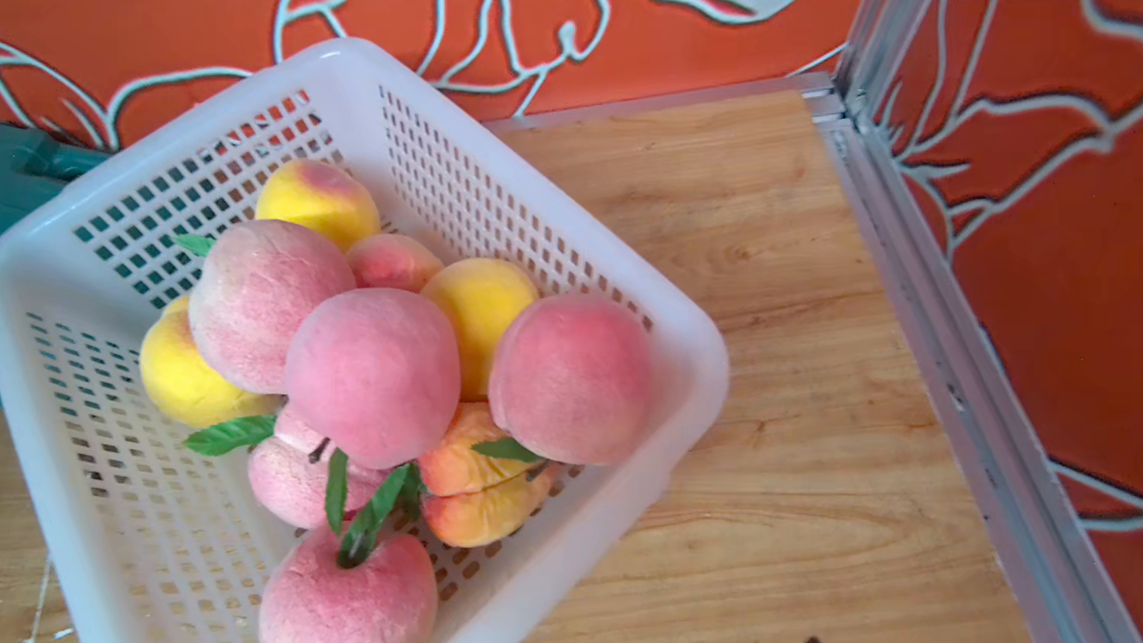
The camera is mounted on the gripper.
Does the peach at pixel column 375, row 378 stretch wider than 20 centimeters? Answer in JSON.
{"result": false}

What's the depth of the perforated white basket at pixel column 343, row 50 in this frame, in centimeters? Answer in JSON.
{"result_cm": 34.6}

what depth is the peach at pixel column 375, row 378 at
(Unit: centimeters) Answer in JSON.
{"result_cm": 20.6}

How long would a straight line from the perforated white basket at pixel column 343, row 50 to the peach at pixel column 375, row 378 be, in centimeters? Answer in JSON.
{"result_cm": 25.8}

